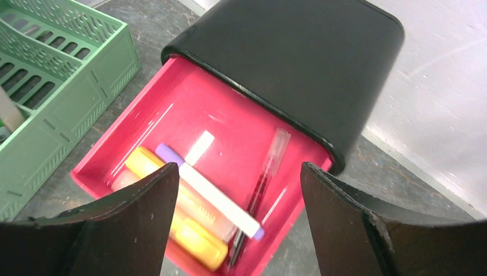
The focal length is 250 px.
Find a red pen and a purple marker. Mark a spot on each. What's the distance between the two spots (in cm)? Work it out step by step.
Red pen: pixel (283, 136), depth ≈ 23.5 cm
Purple marker: pixel (237, 215), depth ≈ 20.7 cm
Offset across the image ≈ 7.9 cm
Depth offset = 23.5 − 20.7 = 2.8 cm
Straight-line distance = √(offset across the image² + depth offset²) = √(7.9² + 2.8²) = 8.4 cm
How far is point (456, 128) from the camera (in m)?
0.34
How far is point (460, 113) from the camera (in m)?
0.33
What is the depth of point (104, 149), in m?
0.21
